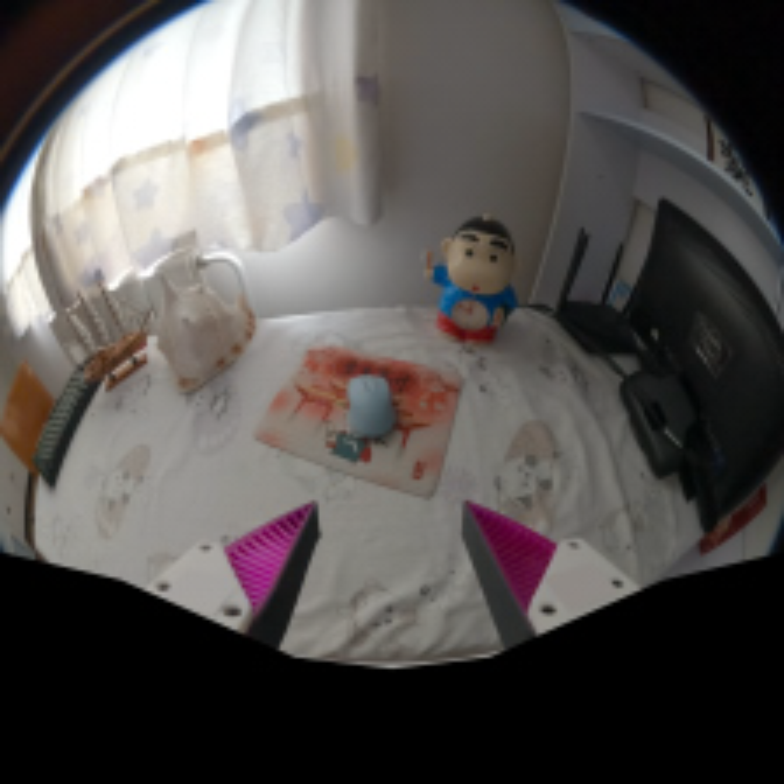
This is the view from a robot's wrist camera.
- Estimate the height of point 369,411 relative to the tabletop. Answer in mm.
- 28 mm
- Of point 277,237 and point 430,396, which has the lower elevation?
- Point 430,396
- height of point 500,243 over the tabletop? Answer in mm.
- 197 mm
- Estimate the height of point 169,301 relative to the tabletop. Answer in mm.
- 138 mm
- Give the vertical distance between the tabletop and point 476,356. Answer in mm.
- 0 mm
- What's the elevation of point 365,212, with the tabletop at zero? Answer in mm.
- 151 mm
